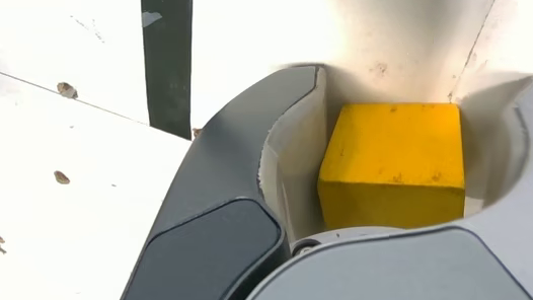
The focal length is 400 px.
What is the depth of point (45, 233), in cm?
25.4
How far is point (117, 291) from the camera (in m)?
0.277
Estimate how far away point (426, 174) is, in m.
0.109
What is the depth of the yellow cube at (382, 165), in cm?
11.3
